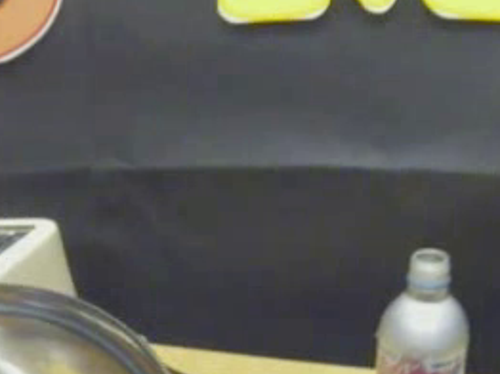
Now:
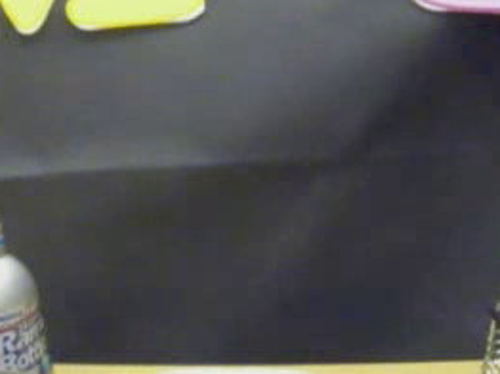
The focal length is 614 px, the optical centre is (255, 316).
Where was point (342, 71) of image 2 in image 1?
out of view
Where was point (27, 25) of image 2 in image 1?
[376, 3]
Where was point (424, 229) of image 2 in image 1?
out of view
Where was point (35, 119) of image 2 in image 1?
[390, 108]
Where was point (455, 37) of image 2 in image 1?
out of view
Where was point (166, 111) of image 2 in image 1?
out of view
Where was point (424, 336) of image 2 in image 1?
out of view
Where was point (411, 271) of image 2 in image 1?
out of view
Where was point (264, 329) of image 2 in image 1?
out of view
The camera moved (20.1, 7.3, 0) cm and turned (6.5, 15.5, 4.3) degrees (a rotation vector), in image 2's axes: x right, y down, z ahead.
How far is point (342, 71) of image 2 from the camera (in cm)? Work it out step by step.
Match in image 1: out of view, so can't triangulate
Depth: about 59.0 cm
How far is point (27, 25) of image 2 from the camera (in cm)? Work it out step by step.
Match in image 1: (376, 3)
Lens distortion: too large to triangulate
Depth: about 57.8 cm
